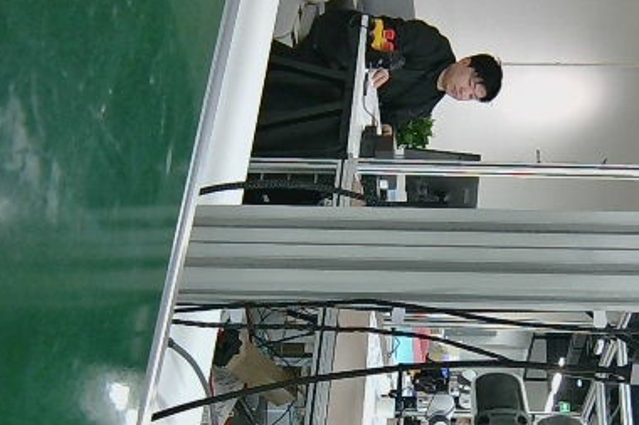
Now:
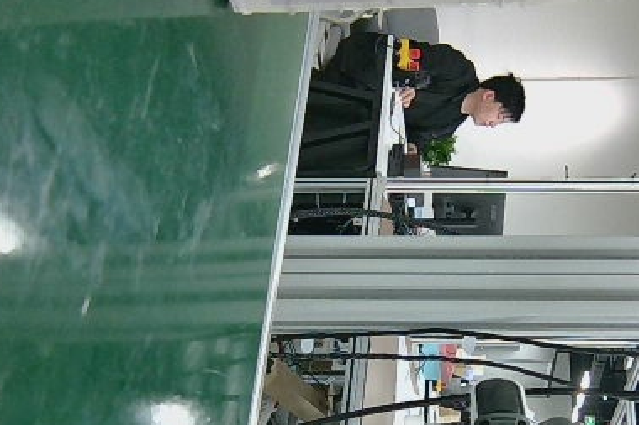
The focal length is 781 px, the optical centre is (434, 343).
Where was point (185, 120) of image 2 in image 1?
[59, 67]
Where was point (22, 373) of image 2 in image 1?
out of view
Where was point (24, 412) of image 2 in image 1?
out of view
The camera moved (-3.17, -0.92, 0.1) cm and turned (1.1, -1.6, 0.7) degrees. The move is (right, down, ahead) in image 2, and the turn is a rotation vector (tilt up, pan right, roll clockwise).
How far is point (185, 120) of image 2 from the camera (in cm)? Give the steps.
In image 1: (59, 67)
Lens distortion: small
Without the rotation = (59, 67) rotated by (-1.1, 1.6, -0.7) degrees = (85, 92)
Shift in x = 85 - 185 = -100 px
Pixels from centre = 85 - 434 = -349 px
Depth = (focal length · move right - pixels from centre · move ahead) / shift = (781 · (-3.17) - (-349) · 0.1) / (-100) = (-2475.77 - (-34.9)) / (-100) = -2440.87 / (-100) = 24.4 cm
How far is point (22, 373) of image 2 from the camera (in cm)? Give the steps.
In image 1: out of view, so can't triangulate
Estimated depth ≈ 15.5 cm
